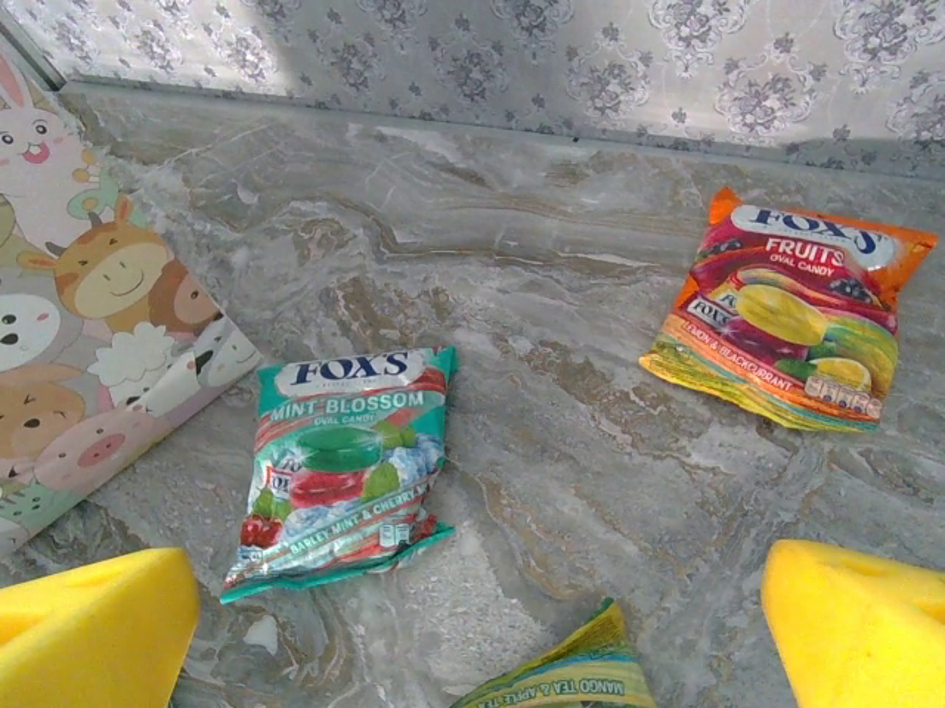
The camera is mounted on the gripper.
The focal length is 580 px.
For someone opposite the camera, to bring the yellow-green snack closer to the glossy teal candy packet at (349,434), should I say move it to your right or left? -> right
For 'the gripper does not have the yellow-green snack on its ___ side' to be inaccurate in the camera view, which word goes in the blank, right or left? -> right
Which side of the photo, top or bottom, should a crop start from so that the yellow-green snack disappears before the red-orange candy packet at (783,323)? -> bottom
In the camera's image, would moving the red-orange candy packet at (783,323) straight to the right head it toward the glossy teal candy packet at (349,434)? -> no
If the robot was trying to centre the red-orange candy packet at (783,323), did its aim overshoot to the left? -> yes
